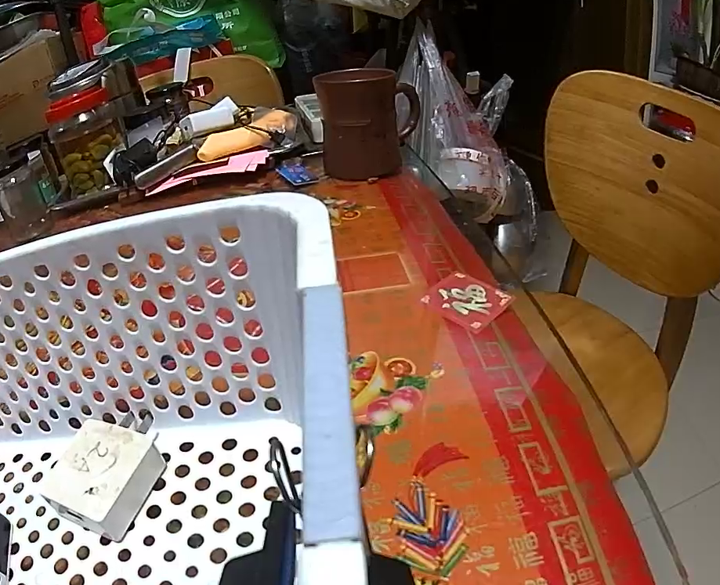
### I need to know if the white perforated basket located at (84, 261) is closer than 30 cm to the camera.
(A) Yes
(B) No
(A)

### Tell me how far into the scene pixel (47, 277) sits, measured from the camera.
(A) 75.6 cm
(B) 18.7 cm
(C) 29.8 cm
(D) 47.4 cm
(B)

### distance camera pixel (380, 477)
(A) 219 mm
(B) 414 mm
(A)

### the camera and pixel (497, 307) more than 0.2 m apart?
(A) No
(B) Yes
(B)

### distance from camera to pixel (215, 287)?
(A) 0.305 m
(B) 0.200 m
(B)

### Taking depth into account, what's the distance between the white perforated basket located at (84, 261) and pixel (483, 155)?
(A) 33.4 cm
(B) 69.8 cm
(B)

